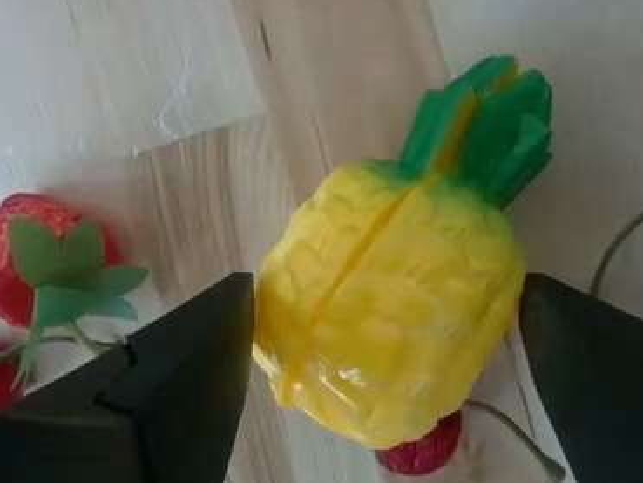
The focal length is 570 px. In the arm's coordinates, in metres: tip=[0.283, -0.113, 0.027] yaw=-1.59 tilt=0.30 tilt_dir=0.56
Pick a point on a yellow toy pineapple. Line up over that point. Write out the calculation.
Yellow toy pineapple: at (392, 274)
Spot straight below the gripper: (389, 297)
Gap right in the image ≈ 0.002 m
Gap up in the image ≈ 0.007 m
Image right, in the arm's axes = (cos(yaw), sin(yaw)) = (cos(-1.59), sin(-1.59)) = (-0.019, -1.000)
Image up, in the arm's axes = (-sin(yaw), cos(yaw)) = (1.000, -0.019)
Move = gap right × image right + gap up × image up = 0.002 × (-0.019, -1.000) + 0.007 × (1.000, -0.019) = (0.007, -0.002) m
Goal = tip + move = (0.283, -0.113) + (0.007, -0.002) = (0.290, -0.115) m
Length of the move = √(0.007² + (-0.002)²) = 0.007 m
Lined up before the move (within 0.02 m)? 0.007 < 0.02, so yes
